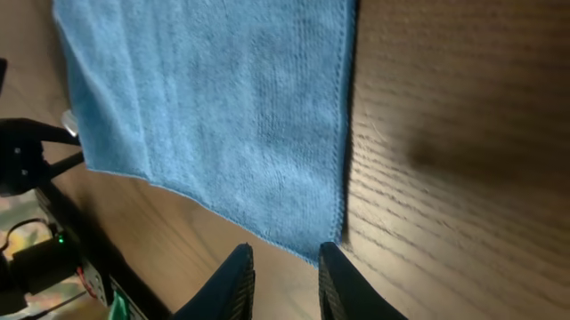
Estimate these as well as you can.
Where is the cloth at [208, 79] left-right relative to the gripper fingers, and how far? Reply in plain English.

Should be 4.1 cm to the left.

Along the line the hand is pointing, how far ahead of the fingertips does the cloth at [208, 79] lie? Reply in plain English.

The cloth at [208, 79] is 9.3 cm ahead.

Which direction along the image's vertical axis must the gripper shift to point at the cloth at [208, 79]? Reply in plain English.

Nudge it up.

